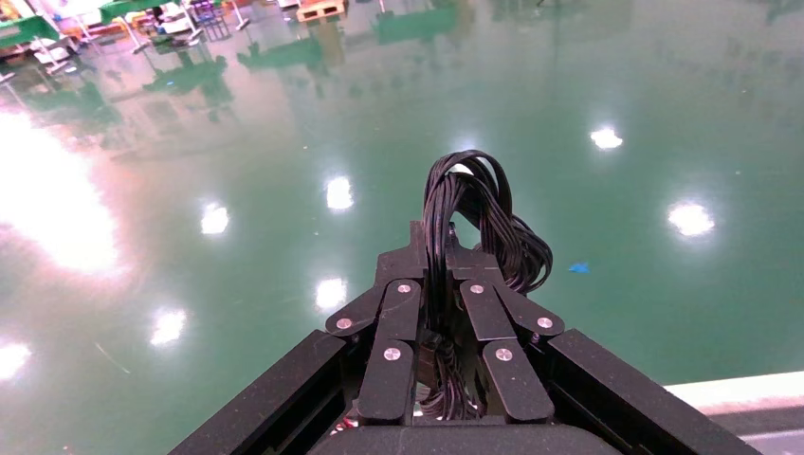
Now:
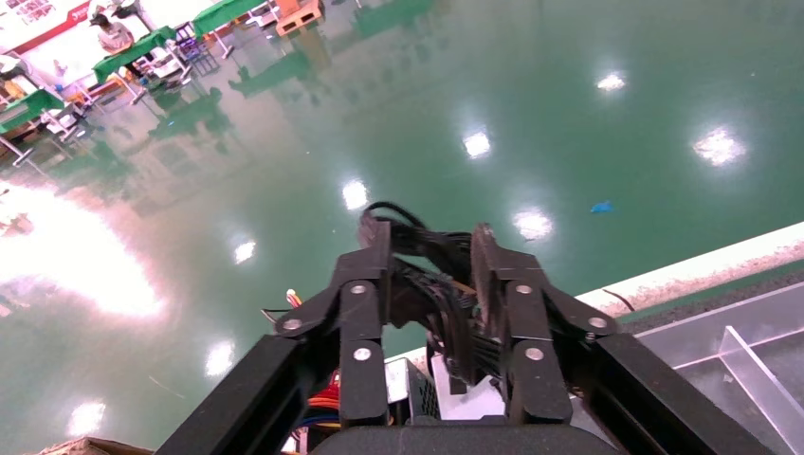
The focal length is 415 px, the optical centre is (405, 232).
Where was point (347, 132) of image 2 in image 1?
[346, 132]
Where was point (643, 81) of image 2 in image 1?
[635, 144]
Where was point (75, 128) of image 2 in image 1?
[66, 63]
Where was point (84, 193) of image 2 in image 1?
[61, 132]
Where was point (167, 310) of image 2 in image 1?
[129, 276]
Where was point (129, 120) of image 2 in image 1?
[125, 68]
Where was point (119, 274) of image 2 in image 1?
[84, 227]
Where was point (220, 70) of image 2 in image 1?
[231, 40]
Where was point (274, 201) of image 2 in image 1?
[260, 186]
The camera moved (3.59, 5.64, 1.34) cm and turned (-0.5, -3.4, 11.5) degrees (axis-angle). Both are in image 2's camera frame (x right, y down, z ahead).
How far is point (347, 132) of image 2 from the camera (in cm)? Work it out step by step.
Same point in image 1: (346, 132)
Lens distortion: small
Without the rotation = (346, 132) rotated by (0.5, 3.4, -11.5) degrees = (352, 140)
Parallax in y = 140 - 132 = 8 px, too small to triangulate
Depth: about 282.0 cm
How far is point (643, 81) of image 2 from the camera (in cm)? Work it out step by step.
Same point in image 1: (635, 144)
Lens distortion: small
Without the rotation = (635, 144) rotated by (0.5, 3.4, -11.5) degrees = (645, 89)
Parallax in y = 89 - 81 = 8 px, too small to triangulate
Depth: about 206.5 cm
